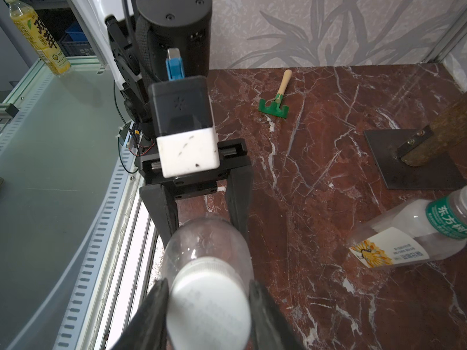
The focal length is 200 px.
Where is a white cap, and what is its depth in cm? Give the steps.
Pixel: (208, 311)
Edges: (168, 303), (248, 303)
Span in pixels = 248 - 168 = 80 px
Real span ≈ 3.5 cm
Depth = focal length × real span / span in pixels = 200 × 3.5 / 80 = 8.8 cm
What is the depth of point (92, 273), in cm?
37.0
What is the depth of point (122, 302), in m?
0.34
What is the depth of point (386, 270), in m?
0.33
